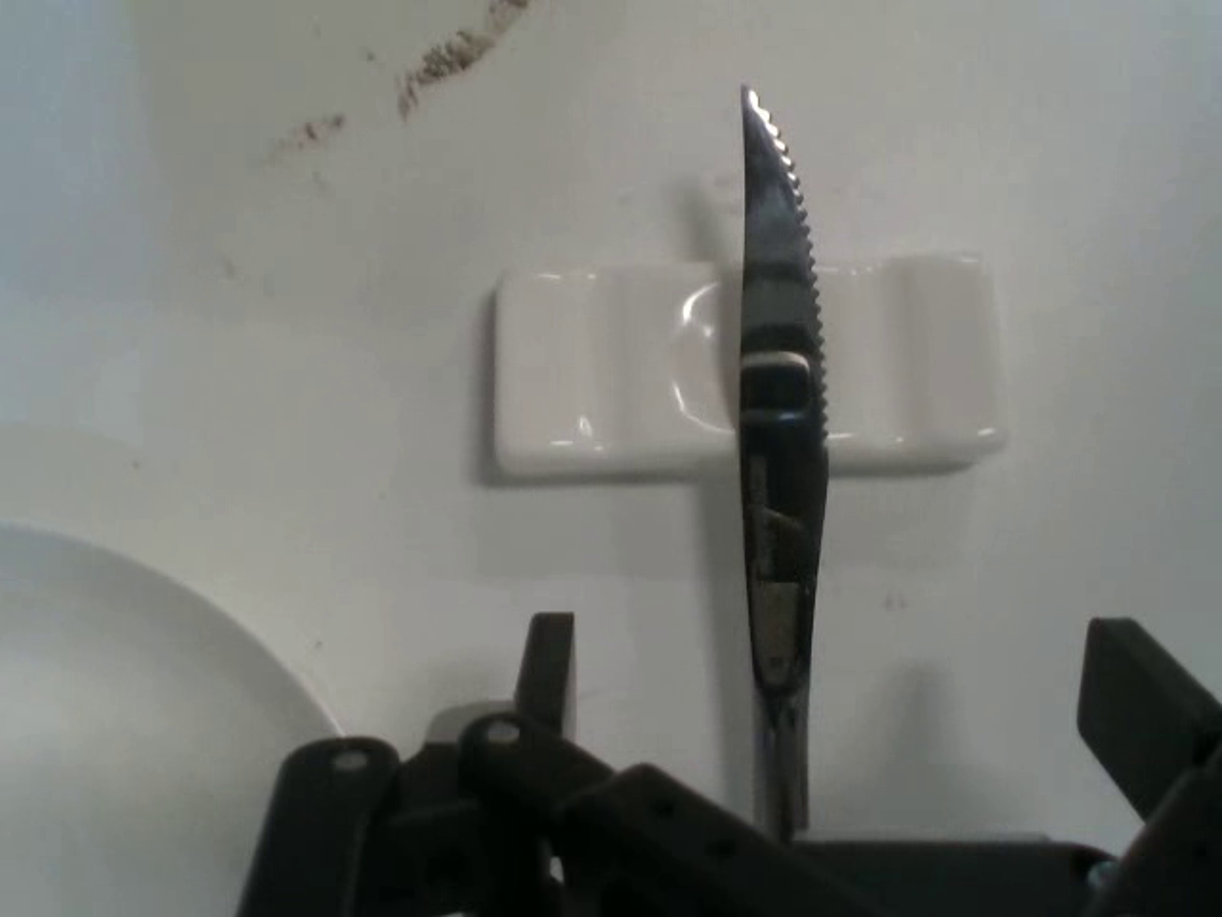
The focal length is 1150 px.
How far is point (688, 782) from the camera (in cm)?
24.1
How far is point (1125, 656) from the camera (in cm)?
15.7
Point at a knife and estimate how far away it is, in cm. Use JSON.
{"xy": [783, 405], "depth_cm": 23.1}
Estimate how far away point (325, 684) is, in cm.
24.2
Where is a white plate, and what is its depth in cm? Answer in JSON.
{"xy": [149, 721], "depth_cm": 23.4}
